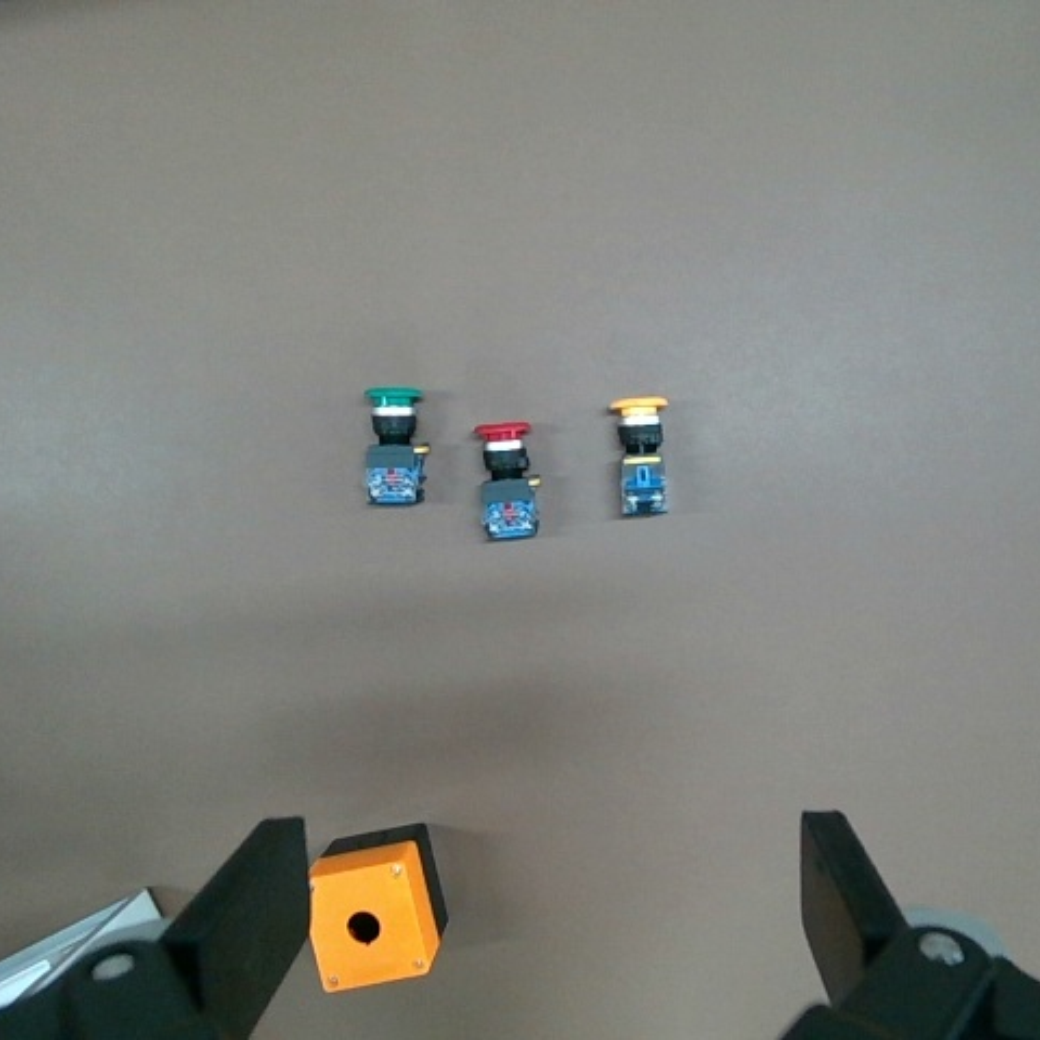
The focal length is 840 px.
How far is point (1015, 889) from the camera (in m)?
0.60
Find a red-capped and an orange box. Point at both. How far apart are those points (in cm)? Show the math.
Red-capped: pixel (497, 432), depth ≈ 56.1 cm
Orange box: pixel (375, 887), depth ≈ 54.7 cm
Gap across the image ≈ 31.0 cm
Depth gap = 56.1 - 54.7 = 1.4 cm
Straight-line distance = sqrt(gap across the image^2 + depth gap^2) = sqrt(31.0^2 + 1.4^2) = 31.0 cm
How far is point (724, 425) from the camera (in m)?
0.59
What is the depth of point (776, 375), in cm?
58.4
